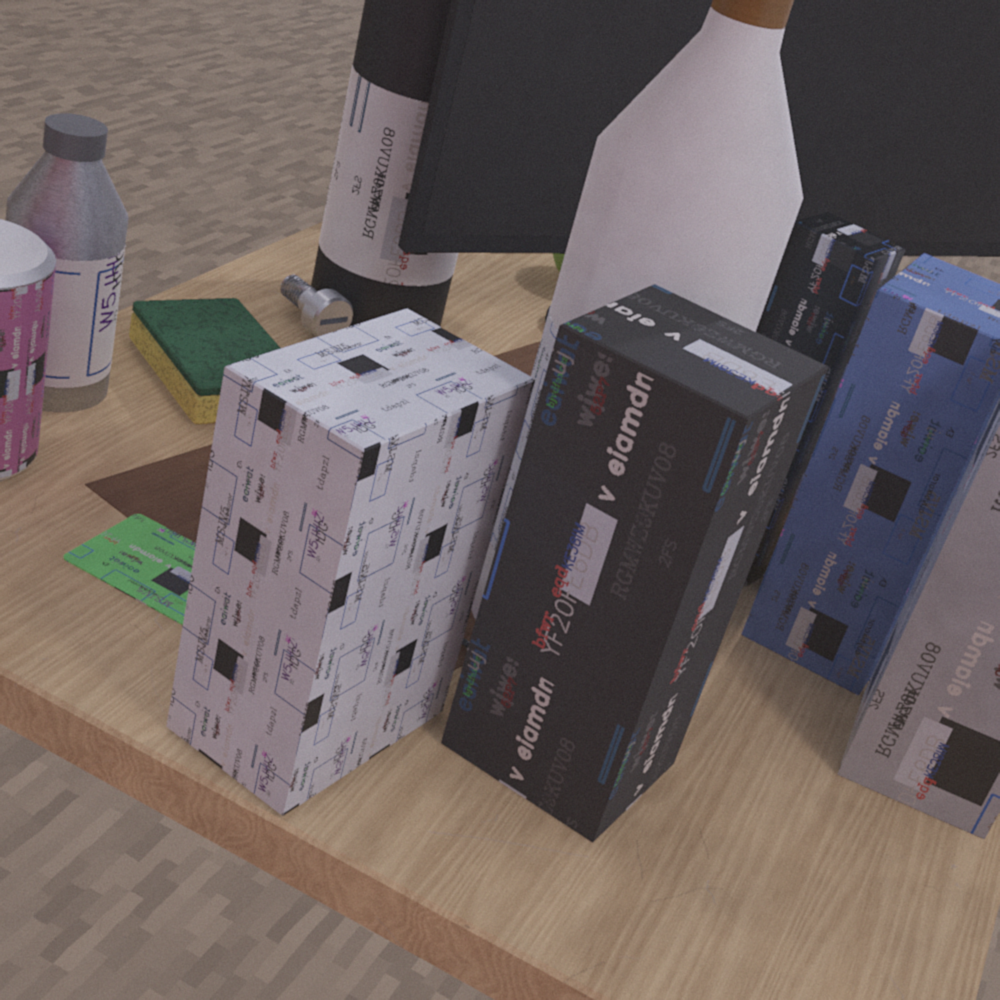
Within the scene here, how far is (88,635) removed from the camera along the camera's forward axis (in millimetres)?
648

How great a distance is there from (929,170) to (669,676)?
575 millimetres

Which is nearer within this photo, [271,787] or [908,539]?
[271,787]

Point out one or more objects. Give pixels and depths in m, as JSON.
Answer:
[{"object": "box", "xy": [882, 472], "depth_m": 0.700}, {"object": "bottle", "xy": [83, 251], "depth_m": 0.750}]

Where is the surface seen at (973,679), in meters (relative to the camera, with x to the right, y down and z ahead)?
(0.201, 0.076, 0.644)

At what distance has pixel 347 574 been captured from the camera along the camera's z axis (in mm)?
531

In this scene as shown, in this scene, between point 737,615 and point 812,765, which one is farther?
point 737,615

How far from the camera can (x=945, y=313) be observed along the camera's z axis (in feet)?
2.18

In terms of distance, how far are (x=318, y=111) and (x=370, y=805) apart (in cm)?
391.2

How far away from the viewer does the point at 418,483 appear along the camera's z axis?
0.54 meters

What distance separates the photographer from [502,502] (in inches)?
27.46

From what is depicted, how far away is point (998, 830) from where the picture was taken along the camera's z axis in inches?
26.88

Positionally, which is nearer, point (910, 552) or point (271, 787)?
point (271, 787)

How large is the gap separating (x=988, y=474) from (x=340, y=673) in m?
0.27

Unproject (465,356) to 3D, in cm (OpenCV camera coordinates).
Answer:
(-1.3, -5.5, 57.7)

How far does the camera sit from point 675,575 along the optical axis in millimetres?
549

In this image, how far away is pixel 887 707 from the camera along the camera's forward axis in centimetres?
66.5

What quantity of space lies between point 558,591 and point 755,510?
0.266 feet
